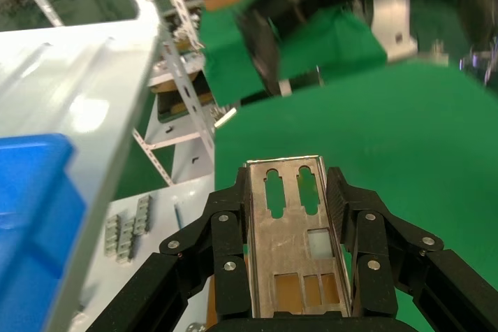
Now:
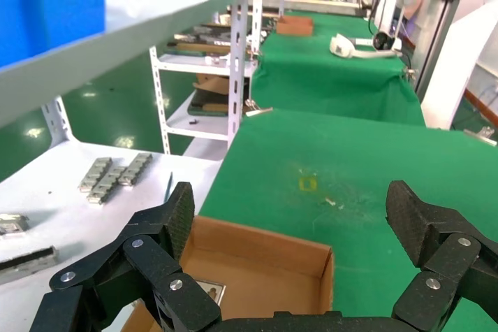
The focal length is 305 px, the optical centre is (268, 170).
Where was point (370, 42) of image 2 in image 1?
out of view
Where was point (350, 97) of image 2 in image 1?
[302, 50]
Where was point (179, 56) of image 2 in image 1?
hidden
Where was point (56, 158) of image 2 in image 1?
hidden
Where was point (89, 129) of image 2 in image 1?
hidden
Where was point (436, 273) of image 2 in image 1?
on the gripper
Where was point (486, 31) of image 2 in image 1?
out of view
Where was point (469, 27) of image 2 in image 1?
out of view
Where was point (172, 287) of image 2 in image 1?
on the gripper
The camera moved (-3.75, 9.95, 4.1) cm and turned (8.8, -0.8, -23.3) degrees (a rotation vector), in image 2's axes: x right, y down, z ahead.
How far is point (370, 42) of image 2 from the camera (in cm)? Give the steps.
In image 1: out of view, so can't triangulate
Estimated depth ~ 138.4 cm
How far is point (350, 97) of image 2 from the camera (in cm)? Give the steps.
In image 1: (302, 50)
Lens distortion: small
With the camera's turn undone = (302, 50) rotated by (-8.8, 0.8, 23.3) degrees = (339, 123)
Disparity in y = 123 - 97 = 26 px
Pixels from centre = 123 - 170 = -47 px
Depth = (focal length * move down - pixels from centre * move ahead) / disparity = (305 * 9.95 - (-47) * 4.1) / 26 = (3034.75 - (-192.7)) / 26 = 3227.45 / 26 = 124.1 cm
